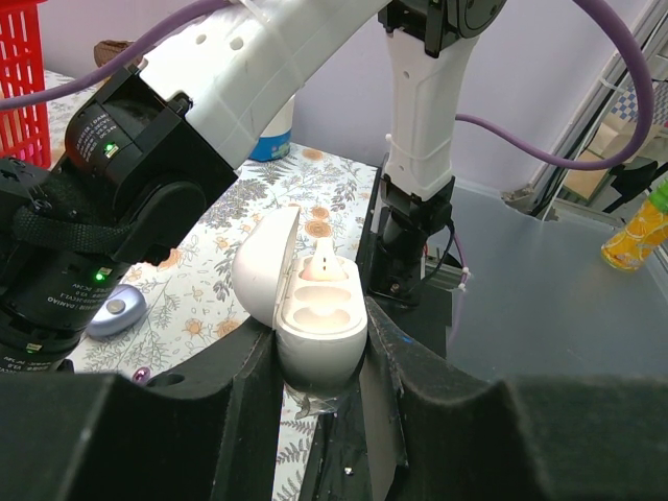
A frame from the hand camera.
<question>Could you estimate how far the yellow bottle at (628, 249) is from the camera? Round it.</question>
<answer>From the viewpoint of this photo, the yellow bottle at (628, 249) is 0.67 metres away.</answer>
